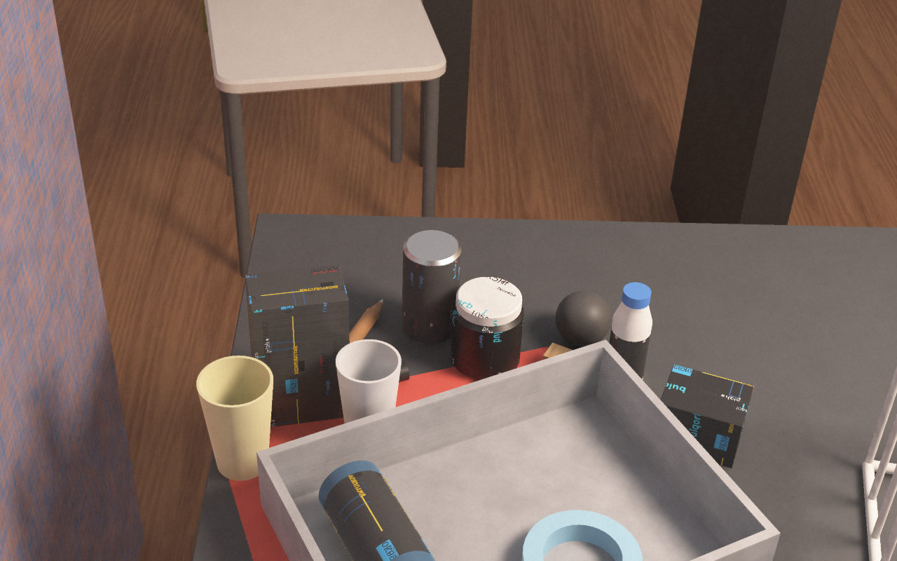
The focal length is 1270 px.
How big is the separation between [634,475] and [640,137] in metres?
1.89

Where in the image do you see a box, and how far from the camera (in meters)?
(300,339), 1.297 meters

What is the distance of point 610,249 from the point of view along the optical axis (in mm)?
1639

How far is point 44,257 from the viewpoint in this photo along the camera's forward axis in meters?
1.49

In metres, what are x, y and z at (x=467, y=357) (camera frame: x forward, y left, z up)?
(1.414, -0.021, -0.086)

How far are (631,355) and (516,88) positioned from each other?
6.502 ft

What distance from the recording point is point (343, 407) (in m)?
1.31

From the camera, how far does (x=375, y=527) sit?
1172mm

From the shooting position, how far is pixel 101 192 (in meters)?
2.85

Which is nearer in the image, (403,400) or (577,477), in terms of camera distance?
(577,477)

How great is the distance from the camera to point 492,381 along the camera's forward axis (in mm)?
1323

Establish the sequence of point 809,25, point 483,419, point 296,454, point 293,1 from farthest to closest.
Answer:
point 293,1 → point 809,25 → point 483,419 → point 296,454

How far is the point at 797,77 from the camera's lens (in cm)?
211.8

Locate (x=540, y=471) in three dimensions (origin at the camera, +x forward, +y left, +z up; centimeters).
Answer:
(132.3, -9.6, -19.8)

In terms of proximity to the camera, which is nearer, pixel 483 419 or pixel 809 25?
pixel 483 419

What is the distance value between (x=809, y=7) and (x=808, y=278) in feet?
2.06

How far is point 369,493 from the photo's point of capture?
1.20 metres

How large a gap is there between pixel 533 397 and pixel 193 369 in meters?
1.18
